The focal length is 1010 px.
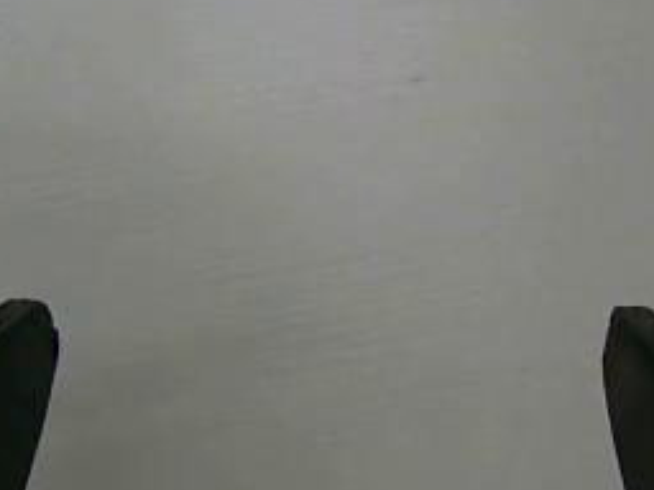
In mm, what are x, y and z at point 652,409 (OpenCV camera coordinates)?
(41, 21, 125)

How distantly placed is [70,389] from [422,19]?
0.605 feet

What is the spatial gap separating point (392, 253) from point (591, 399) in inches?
4.12

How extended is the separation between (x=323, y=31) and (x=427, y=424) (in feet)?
0.509

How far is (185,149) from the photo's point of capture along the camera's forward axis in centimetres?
35.6

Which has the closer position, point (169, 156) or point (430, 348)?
point (169, 156)

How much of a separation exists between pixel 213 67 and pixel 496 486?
198mm

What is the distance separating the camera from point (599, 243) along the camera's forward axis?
1.293 feet

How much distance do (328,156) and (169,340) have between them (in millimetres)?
88

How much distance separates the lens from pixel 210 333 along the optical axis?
368 millimetres

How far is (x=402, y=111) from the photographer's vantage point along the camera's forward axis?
1.213 ft

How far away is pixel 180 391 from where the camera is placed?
369mm

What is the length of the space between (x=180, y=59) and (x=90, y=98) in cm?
3.3

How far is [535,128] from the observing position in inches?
15.01

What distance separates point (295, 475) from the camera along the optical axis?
0.383 meters

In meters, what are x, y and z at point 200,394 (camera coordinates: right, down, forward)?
(-0.046, 0.054, 0.371)

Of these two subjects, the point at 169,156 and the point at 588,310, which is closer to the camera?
the point at 169,156

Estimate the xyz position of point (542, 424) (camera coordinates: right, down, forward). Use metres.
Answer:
(0.087, 0.072, 0.401)

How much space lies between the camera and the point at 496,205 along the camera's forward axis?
1.256 ft

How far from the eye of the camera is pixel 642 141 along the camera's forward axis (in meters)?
0.391

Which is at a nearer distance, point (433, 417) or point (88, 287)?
point (88, 287)
